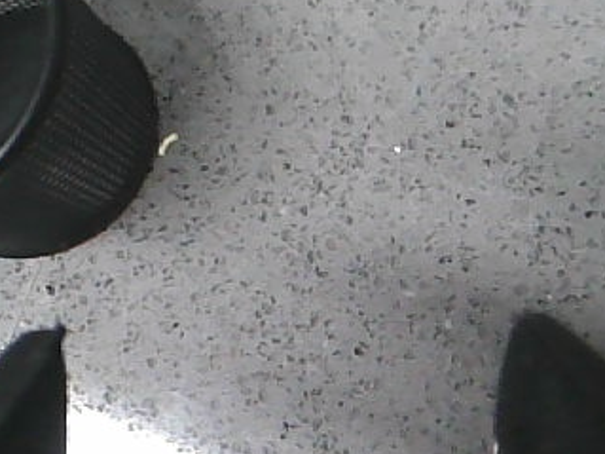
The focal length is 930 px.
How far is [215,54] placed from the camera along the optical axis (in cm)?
29.3

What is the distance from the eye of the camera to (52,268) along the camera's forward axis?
0.29 metres

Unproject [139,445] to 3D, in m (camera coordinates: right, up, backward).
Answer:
(-0.048, -0.063, -0.279)

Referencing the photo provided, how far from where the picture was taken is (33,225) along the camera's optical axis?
245 mm

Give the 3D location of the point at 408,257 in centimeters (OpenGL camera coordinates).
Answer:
(3.2, -0.9, -28.0)

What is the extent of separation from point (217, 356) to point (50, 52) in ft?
0.38

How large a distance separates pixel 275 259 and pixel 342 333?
0.097 ft

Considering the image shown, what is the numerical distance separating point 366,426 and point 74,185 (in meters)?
0.11

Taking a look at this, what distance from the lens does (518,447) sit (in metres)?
0.11

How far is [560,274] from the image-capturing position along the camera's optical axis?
0.902 ft

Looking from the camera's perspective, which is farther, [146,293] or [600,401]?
[146,293]

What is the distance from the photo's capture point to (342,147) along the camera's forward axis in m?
0.29

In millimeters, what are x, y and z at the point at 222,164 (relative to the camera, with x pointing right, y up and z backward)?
(-25, 19, -288)

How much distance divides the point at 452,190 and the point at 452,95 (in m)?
0.03

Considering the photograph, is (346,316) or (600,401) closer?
(600,401)

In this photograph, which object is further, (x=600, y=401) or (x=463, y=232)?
(x=463, y=232)

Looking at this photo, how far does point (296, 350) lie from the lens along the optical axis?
27.9 cm

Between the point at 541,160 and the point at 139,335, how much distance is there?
132 mm

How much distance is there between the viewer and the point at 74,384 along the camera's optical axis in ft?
0.93

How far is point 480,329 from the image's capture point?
275 mm

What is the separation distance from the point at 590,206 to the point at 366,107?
0.238ft
